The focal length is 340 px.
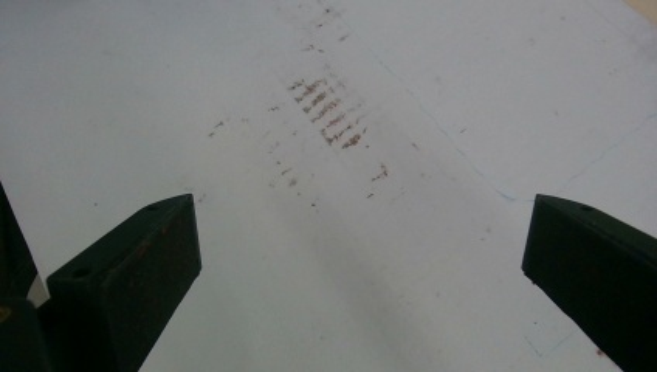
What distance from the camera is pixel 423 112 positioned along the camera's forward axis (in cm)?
26.1

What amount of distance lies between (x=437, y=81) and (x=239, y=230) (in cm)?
19.2

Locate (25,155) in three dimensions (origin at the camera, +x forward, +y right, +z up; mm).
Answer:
(260, -236, 23)

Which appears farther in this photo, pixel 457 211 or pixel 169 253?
pixel 457 211

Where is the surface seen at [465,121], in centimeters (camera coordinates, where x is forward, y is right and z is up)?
(25.8, 10.6, 4.9)

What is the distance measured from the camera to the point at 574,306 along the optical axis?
80 millimetres

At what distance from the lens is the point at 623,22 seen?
0.28 metres

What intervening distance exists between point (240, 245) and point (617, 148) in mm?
286

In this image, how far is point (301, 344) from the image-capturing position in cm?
21.7

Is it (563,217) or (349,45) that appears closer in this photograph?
(563,217)

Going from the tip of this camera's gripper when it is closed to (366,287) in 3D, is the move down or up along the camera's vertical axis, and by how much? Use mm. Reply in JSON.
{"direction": "down", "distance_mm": 62}

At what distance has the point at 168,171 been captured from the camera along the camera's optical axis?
254 millimetres

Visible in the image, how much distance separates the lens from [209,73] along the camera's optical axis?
10.88 inches

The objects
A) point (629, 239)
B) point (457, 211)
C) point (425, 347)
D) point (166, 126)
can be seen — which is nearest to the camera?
point (629, 239)

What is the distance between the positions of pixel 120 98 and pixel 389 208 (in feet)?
0.76

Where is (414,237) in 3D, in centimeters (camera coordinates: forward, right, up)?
(23.4, 6.0, -3.6)

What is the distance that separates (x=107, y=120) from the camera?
0.877 ft

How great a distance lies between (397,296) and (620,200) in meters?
0.17

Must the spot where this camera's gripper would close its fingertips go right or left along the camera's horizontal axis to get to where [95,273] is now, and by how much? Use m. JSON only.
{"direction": "left", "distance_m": 0.048}

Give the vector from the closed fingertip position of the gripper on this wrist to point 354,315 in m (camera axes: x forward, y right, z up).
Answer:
(0.109, 0.008, -0.079)

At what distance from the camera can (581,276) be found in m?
0.08

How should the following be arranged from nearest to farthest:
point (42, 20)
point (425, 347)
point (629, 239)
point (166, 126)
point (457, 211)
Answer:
point (629, 239) → point (425, 347) → point (457, 211) → point (166, 126) → point (42, 20)

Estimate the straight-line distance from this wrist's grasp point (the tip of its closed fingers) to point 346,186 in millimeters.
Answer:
134

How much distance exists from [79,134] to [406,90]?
0.857 ft

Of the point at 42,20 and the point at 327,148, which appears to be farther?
the point at 42,20

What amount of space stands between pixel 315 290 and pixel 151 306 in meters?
0.17

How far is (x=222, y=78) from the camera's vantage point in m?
0.28
